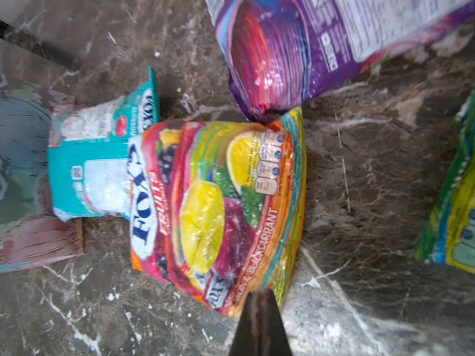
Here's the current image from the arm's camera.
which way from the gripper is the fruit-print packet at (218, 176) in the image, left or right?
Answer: left
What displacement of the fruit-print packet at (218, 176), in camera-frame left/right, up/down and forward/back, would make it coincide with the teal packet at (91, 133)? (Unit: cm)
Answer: 13.6 centimeters left, 4.1 centimeters up, 8.0 centimeters forward
